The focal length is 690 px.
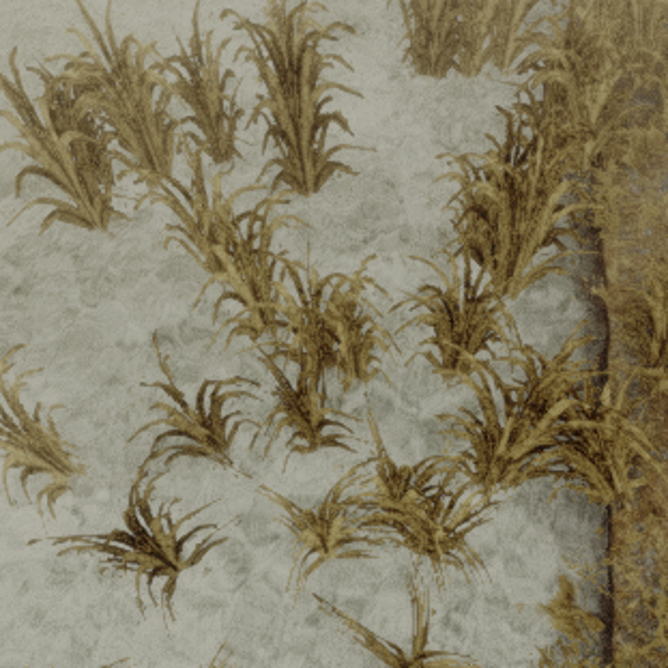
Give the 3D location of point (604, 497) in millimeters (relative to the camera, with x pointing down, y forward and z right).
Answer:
(1127, 4607, 1891)

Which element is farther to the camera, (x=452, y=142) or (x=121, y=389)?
(x=452, y=142)

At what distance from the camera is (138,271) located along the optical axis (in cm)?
622

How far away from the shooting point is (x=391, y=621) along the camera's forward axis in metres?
4.66

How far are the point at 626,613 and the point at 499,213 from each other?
9.26 ft

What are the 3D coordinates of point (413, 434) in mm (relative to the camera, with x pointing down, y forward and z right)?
(773, 5283, 641)

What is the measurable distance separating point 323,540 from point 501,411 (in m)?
1.83

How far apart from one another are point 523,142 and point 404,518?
274 centimetres

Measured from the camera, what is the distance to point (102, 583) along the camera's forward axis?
4.95m

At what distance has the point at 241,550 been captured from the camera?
196 inches

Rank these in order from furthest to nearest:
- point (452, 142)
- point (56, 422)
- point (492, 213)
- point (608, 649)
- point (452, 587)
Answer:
point (452, 142), point (56, 422), point (492, 213), point (452, 587), point (608, 649)

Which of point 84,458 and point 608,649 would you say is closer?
point 608,649

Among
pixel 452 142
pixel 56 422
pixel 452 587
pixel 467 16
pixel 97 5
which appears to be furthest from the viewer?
pixel 97 5

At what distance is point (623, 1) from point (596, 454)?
4.20m

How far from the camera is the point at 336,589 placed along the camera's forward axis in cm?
479

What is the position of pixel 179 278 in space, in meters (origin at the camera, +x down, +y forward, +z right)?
(-0.49, 6.15, -1.30)

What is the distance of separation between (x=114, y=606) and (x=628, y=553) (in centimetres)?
349

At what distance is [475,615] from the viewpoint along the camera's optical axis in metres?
4.62

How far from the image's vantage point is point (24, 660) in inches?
187

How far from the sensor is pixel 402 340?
5690 millimetres

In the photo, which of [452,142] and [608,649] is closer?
[608,649]

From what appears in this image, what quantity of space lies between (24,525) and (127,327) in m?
1.67

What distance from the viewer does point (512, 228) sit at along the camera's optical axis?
493 cm
